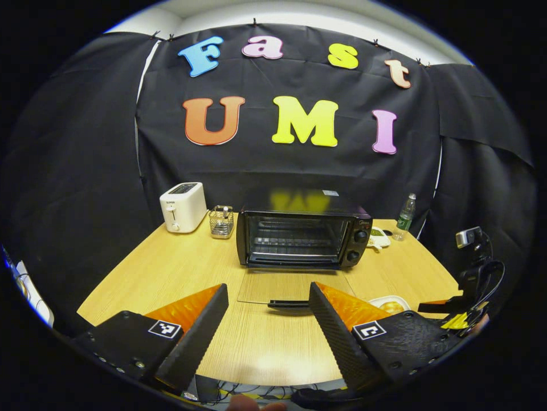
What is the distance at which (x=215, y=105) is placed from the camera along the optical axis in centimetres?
70.9

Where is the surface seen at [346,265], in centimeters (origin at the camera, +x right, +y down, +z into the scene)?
(19.4, 17.9, 42.9)

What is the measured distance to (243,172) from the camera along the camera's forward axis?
2.702 ft

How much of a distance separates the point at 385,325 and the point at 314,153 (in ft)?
2.778

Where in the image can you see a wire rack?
(297, 241)

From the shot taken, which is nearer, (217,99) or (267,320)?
(267,320)

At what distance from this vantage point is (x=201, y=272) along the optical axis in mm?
415

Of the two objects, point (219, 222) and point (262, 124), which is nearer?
point (219, 222)

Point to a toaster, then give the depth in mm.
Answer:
(183, 199), 543 mm

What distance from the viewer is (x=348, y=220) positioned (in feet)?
1.270

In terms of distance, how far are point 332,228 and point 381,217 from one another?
58.8cm

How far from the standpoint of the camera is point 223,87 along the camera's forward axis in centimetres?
67.9

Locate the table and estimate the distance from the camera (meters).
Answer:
(167, 273), 0.385 meters

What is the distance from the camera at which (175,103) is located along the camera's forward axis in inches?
25.75

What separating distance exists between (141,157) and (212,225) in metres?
0.582

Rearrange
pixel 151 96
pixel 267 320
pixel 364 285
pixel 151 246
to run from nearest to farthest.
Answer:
pixel 267 320
pixel 364 285
pixel 151 246
pixel 151 96

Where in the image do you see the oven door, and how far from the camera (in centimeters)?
(294,287), 38.5 centimeters

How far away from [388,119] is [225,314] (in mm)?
1130

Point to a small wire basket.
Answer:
[221, 222]

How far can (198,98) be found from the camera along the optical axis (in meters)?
0.677

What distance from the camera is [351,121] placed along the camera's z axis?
30.21 inches

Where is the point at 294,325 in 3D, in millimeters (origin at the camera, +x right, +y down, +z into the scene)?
(40, 263, 279)
